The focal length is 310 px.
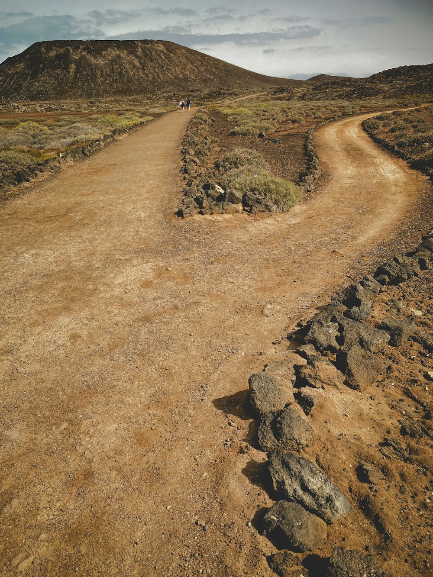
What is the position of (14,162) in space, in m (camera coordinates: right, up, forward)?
(-11.99, 7.49, 18.25)

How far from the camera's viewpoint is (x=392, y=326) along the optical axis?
229 inches

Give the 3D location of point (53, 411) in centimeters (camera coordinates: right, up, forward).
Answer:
(-255, -192, 482)

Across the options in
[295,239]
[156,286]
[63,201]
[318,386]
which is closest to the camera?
[318,386]

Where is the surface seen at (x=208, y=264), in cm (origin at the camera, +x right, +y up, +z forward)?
(-23, 69, 898)

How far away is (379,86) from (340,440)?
97507 mm

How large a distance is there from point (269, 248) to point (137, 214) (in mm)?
5611

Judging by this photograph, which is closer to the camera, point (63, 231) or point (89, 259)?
point (89, 259)

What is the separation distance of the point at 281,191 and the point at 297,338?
9.08 m

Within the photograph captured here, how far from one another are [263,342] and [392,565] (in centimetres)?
370

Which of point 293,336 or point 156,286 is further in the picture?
point 156,286

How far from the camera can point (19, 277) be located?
328 inches

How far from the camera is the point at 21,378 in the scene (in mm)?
5406

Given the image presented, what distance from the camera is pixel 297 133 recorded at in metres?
29.2

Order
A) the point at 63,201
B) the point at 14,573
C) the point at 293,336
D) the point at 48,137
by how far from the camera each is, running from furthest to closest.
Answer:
the point at 48,137
the point at 63,201
the point at 293,336
the point at 14,573

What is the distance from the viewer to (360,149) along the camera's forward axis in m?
22.3

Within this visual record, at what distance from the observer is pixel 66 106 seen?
242ft

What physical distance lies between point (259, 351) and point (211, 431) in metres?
1.91

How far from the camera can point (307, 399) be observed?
457 centimetres

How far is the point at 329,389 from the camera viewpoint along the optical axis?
16.1 feet

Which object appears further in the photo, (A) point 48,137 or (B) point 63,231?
(A) point 48,137

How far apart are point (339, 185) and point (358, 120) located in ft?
79.1

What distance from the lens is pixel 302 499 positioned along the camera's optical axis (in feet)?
11.1
